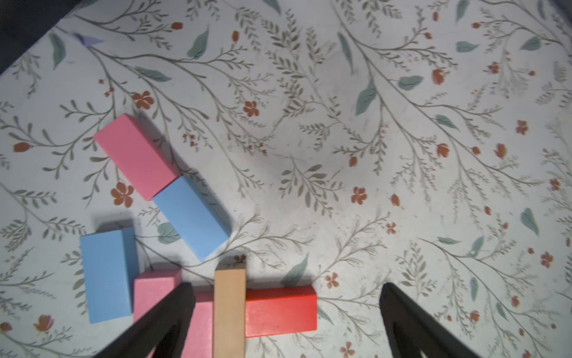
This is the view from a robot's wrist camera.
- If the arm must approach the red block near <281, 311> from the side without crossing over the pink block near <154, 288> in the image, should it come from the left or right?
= right
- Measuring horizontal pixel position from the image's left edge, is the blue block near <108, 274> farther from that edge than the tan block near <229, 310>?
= no
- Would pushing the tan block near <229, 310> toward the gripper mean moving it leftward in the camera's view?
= no
